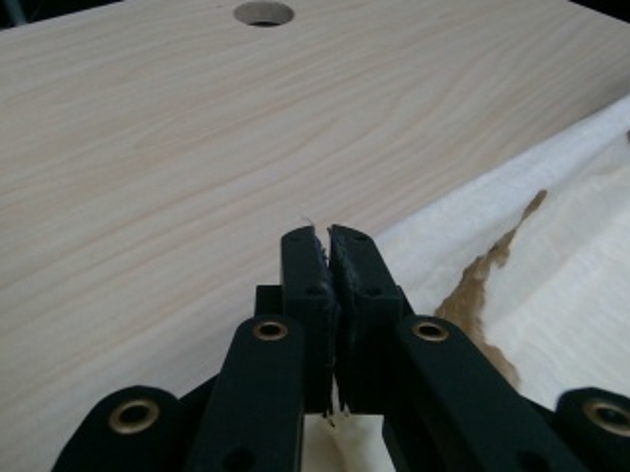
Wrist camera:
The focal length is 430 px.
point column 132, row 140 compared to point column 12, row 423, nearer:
point column 12, row 423
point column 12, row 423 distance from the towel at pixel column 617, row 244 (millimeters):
268
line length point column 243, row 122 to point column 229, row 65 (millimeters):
67
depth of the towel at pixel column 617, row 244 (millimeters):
216
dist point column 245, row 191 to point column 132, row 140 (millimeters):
77
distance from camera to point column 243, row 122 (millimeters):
253
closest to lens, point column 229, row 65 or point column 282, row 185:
point column 282, row 185
